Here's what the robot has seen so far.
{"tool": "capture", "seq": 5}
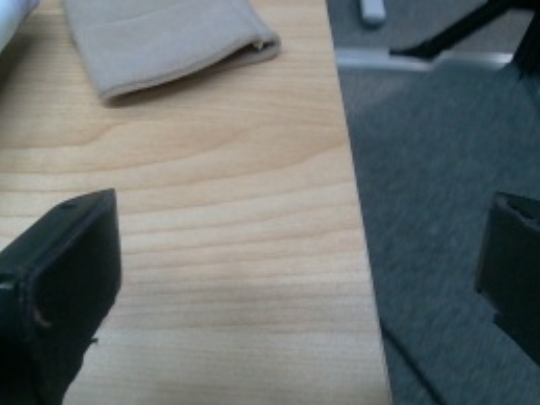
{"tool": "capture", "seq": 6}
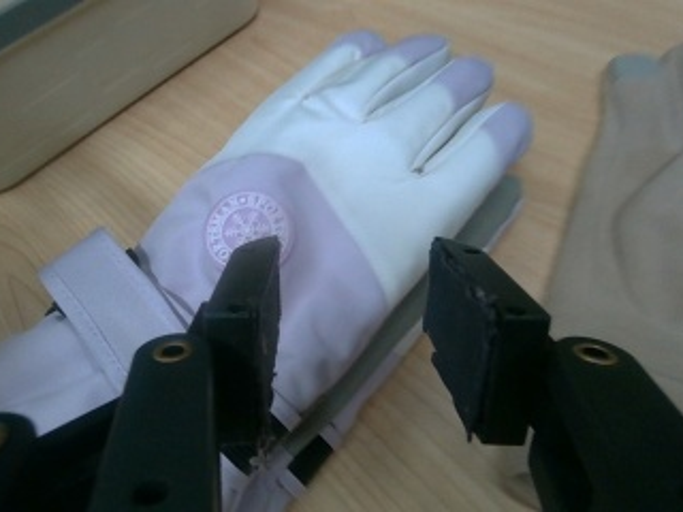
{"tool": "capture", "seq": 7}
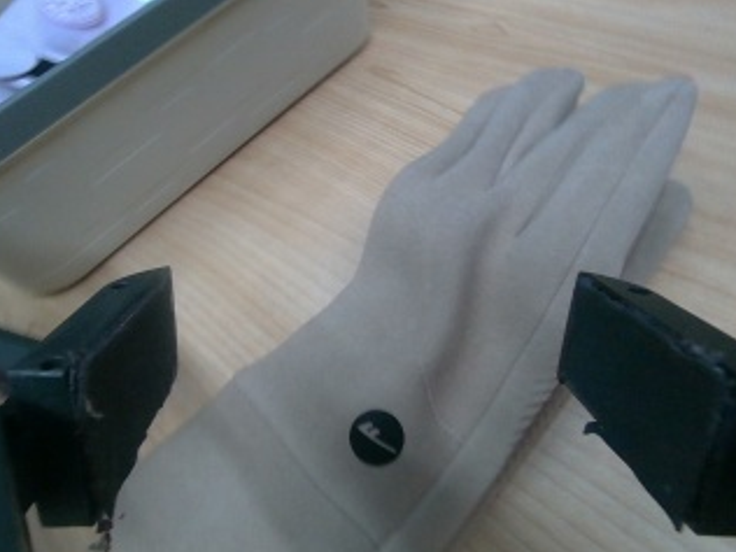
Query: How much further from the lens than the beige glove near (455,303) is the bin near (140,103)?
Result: 4.5 cm.
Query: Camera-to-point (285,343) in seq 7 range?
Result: 18.0 cm.
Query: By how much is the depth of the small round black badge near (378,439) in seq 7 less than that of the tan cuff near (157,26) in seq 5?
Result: 5.5 cm.
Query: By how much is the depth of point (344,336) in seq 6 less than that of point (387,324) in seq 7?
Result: 3.2 cm.
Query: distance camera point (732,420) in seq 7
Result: 6.7 cm.
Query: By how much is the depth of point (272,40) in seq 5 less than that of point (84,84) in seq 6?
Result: 6.8 cm.
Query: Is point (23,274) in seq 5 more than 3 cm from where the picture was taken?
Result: Yes.
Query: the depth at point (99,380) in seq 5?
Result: 11.4 cm.
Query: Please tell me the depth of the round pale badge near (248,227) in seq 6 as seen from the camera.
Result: 14.6 cm.
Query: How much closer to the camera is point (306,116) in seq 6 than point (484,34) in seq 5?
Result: 134.4 cm.
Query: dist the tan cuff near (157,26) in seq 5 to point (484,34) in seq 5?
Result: 158.9 cm.
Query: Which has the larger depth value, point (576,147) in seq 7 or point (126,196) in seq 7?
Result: Point (126,196) in seq 7.
